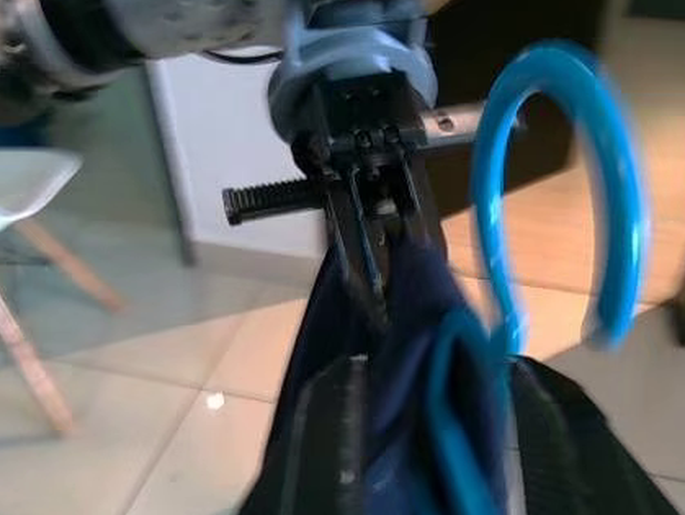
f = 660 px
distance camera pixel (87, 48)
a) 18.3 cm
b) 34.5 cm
b
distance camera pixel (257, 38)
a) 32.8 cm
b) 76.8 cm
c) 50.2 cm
a
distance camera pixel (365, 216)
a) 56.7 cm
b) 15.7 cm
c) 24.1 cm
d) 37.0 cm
c
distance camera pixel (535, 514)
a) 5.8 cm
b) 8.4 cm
b
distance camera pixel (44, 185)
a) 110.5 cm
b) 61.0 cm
a
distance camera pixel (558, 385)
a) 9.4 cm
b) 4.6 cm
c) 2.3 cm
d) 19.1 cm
a
